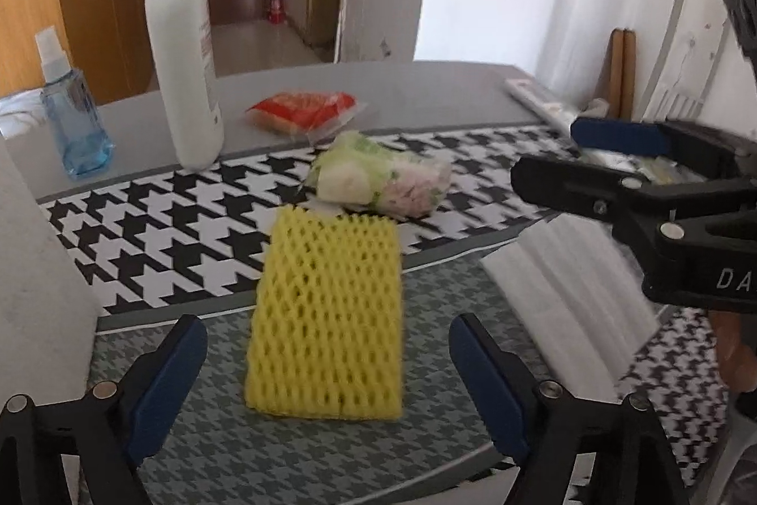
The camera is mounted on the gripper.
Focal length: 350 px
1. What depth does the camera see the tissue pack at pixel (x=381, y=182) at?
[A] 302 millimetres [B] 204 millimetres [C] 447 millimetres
[B]
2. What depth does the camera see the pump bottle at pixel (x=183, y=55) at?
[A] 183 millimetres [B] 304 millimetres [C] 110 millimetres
[A]
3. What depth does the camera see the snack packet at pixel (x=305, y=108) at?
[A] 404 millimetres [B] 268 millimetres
[B]
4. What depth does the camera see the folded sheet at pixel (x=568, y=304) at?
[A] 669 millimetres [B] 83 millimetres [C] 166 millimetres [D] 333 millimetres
[C]
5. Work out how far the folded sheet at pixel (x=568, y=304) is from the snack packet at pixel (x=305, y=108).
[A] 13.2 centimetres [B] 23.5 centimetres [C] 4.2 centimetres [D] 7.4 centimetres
[B]
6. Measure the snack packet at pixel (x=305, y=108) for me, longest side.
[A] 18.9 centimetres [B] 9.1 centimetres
[B]
